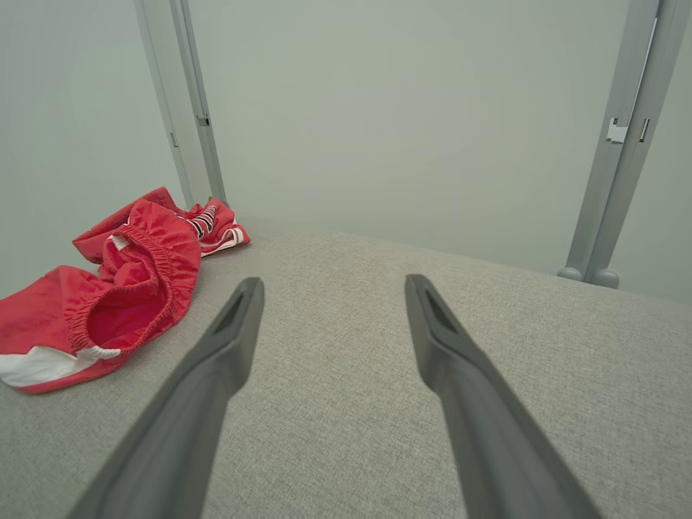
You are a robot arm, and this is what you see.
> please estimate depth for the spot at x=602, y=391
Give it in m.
0.250
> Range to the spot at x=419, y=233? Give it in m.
0.784
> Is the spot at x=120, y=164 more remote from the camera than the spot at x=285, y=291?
Yep
